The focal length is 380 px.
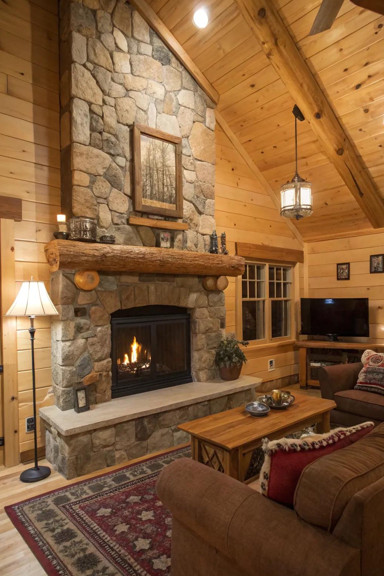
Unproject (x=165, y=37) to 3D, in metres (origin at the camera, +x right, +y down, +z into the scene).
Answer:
(-0.28, -2.62, 3.96)

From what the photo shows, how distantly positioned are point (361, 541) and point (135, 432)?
2.44m

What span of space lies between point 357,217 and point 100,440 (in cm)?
435

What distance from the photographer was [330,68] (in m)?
3.70

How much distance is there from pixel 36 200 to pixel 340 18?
10.2ft

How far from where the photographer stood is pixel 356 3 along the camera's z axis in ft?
3.74

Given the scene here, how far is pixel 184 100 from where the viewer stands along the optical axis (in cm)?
420

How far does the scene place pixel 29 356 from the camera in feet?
10.9

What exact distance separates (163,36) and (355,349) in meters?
4.41

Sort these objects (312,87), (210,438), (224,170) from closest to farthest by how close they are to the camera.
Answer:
(210,438), (312,87), (224,170)

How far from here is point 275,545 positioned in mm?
1204

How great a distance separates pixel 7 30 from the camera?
3213mm

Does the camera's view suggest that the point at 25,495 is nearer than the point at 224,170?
Yes

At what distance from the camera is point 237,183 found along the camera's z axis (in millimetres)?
5075

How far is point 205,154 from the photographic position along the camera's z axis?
4.37 m

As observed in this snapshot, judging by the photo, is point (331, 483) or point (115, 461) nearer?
point (331, 483)

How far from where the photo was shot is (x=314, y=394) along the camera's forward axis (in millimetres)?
5227

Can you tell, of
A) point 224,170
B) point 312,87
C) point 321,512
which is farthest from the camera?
point 224,170

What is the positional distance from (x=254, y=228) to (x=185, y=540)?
423 cm

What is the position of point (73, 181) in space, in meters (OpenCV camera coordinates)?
(-1.02, -0.93, 3.29)

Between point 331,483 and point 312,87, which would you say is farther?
point 312,87

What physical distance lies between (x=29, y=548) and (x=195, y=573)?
1.12 meters

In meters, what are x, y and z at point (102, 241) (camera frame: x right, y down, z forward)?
(-0.80, -0.41, 3.38)
